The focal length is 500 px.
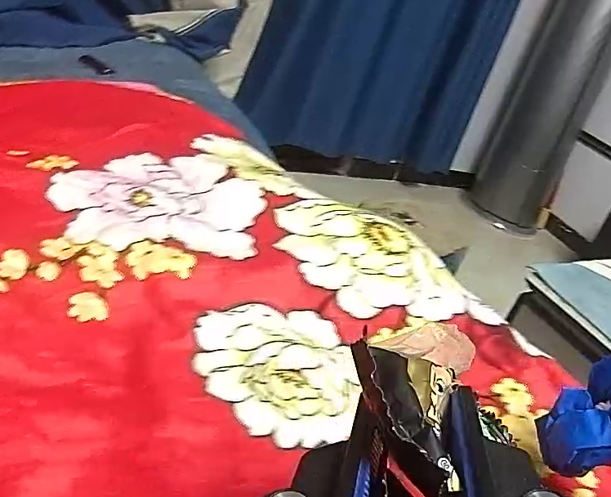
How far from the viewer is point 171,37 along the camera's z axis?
53.07 inches

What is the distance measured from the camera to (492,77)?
2239 mm

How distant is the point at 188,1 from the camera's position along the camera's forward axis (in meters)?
1.398

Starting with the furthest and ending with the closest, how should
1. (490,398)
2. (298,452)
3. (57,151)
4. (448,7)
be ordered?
1. (448,7)
2. (57,151)
3. (490,398)
4. (298,452)

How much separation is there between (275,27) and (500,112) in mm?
1305

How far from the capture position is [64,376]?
21.4 cm

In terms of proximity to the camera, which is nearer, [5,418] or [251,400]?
[5,418]

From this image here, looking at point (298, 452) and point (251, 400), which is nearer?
point (298, 452)

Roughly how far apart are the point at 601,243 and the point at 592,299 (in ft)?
3.861

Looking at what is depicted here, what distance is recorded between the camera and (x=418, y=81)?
2.067 metres

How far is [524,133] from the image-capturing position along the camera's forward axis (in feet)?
7.104

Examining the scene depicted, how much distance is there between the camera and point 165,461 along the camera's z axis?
192mm

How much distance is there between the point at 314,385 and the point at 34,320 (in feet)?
0.506

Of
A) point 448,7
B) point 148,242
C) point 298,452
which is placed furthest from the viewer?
point 448,7

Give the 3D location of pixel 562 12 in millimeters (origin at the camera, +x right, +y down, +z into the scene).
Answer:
(1132, -1141, 1948)

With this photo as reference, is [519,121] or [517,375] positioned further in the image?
[519,121]

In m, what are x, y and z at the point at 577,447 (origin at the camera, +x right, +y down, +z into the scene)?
(0.114, 0.085, 0.180)

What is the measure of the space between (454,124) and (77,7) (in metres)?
1.684

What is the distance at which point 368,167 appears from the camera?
226.9cm

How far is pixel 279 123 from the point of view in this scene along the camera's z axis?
192.8 cm

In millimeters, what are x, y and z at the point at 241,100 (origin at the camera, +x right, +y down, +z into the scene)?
(-253, -551, 1825)

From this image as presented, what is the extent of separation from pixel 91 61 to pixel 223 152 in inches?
32.25

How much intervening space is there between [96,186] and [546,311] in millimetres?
763
